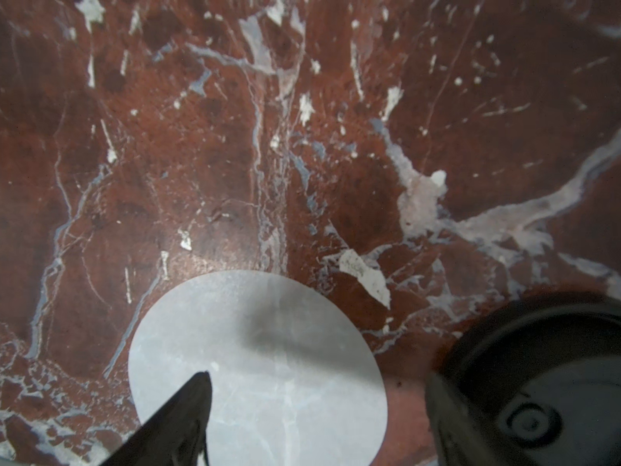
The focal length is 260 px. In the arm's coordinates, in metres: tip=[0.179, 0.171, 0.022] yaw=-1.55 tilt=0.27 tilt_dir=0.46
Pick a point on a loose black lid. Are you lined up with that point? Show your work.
Loose black lid: at (576, 383)
Going straight down, the gripper lands at: (322, 353)
Offset right in the picture ≈ 0.081 m
Offset up in the picture ≈ 0.010 m (measured in the arm's xy plane; from this camera angle, the point appears below the landing spot)
Picture right, in the arm's axes = (cos(yaw), sin(yaw)) = (cos(-1.55), sin(-1.55)) = (0.021, -1.000)
Picture up, in the arm's axes = (-sin(yaw), cos(yaw)) = (1.000, 0.021)
Move = offset right · picture right + offset up · picture up = 0.081 · (0.021, -1.000) + 0.010 · (1.000, 0.021) = (0.012, -0.081) m
Target = tip + move = (0.179, 0.171) + (0.012, -0.081) = (0.191, 0.090) m
Length of the move = √(0.012² + (-0.081)²) = 0.082 m
Lined up (within 0.02 m)? 0.082 ≥ 0.02, so no
